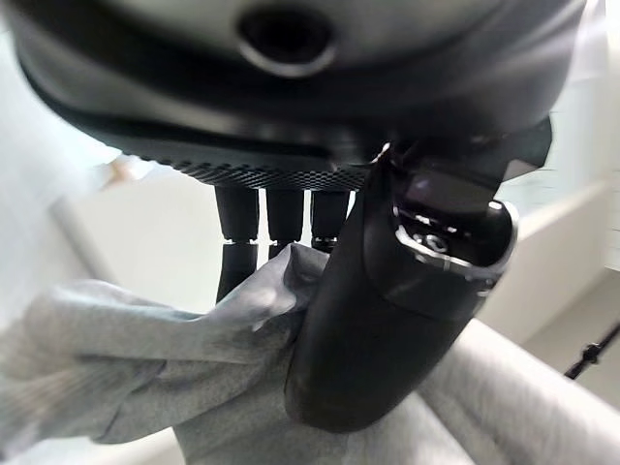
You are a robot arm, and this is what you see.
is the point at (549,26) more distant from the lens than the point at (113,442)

No

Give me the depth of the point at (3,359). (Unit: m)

About 0.088 m

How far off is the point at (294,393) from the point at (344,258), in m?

About 0.047 m

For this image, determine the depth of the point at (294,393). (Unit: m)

About 0.091 m

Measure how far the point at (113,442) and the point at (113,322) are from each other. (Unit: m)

About 0.040 m

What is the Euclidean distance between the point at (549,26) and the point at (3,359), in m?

About 0.156 m

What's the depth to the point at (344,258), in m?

About 0.076 m

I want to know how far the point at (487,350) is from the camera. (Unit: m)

About 0.085 m

